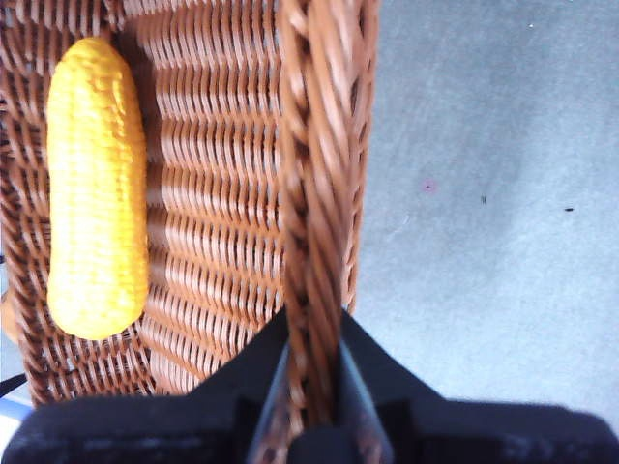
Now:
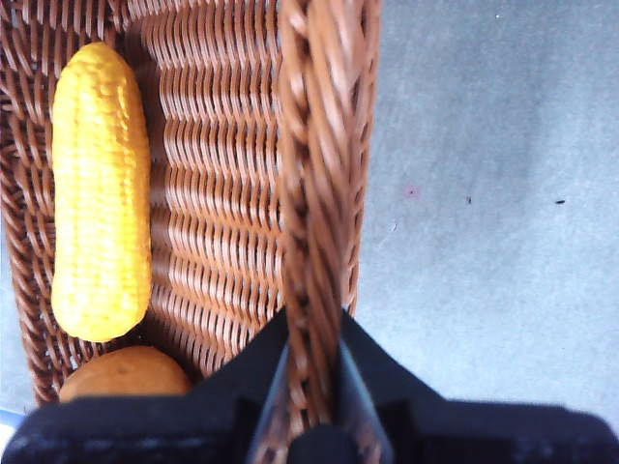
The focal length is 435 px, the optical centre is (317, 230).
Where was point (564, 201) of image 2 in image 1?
[572, 209]
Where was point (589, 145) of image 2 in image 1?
[601, 158]
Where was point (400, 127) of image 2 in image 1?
[425, 121]
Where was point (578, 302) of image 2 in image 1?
[575, 305]
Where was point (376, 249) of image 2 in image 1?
[387, 240]
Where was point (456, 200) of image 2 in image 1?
[472, 198]
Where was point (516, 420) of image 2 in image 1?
on the gripper
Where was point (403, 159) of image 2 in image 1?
[424, 153]
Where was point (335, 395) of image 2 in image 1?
on the gripper
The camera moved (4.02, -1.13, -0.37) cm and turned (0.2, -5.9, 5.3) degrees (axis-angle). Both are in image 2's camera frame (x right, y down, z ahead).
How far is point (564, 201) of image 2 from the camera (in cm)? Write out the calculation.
Same point in image 1: (572, 209)
Lens distortion: small
With the camera's turn undone = (572, 209) rotated by (-0.2, 5.9, -5.3) degrees = (633, 182)
Shift in x = 633 - 564 = 69 px
Pixels from centre = 633 - 317 = 316 px
Depth = (focal length * move right - pixels from centre * move ahead) / shift = (435 * 4.02 - 316 * (-0.37)) / 69 = (1748.7 - (-116.92)) / 69 = 1865.62 / 69 = 27.0 cm
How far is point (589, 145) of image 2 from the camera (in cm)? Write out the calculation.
Same point in image 1: (601, 158)
Lens distortion: small
With the camera's turn undone = (601, 158) rotated by (-0.2, 5.9, -5.3) degrees = (661, 124)
Shift in x = 661 - 589 = 72 px
Pixels from centre = 661 - 317 = 344 px
Depth = (focal length * move right - pixels from centre * move ahead) / shift = (435 * 4.02 - 344 * (-0.37)) / 72 = (1748.7 - (-127.28)) / 72 = 1875.98 / 72 = 26.1 cm
